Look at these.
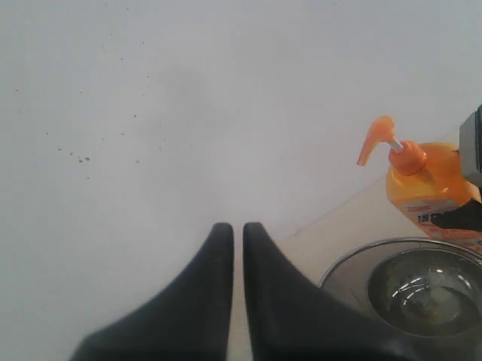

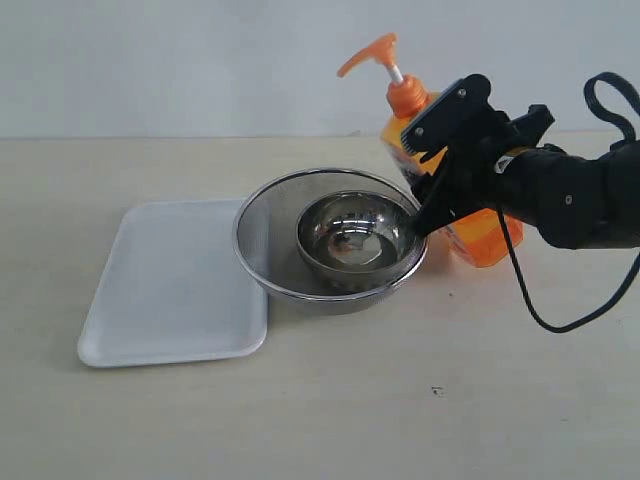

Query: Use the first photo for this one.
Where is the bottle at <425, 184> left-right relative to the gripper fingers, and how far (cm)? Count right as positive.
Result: +21.0
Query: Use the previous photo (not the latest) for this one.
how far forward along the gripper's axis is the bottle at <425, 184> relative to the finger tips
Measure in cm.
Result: 28.8
